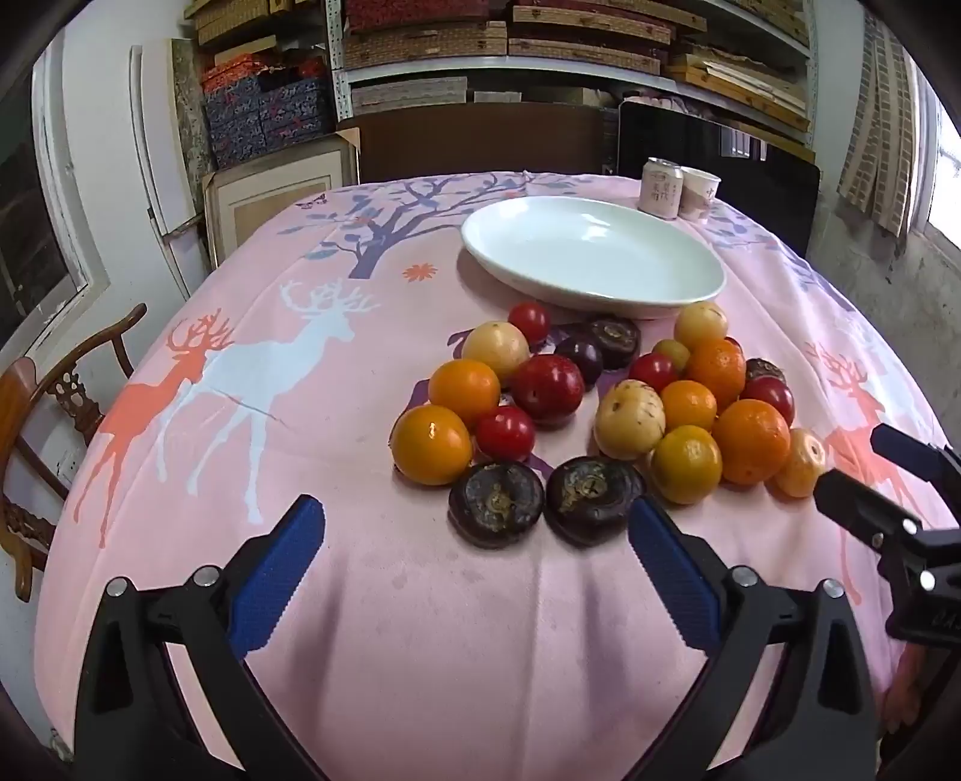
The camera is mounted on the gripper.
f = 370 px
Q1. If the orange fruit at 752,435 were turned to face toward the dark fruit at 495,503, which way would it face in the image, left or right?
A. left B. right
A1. A

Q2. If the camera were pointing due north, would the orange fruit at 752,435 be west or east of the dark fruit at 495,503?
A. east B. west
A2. A

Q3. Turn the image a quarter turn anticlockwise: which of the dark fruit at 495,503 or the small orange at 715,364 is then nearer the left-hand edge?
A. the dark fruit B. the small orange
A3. B

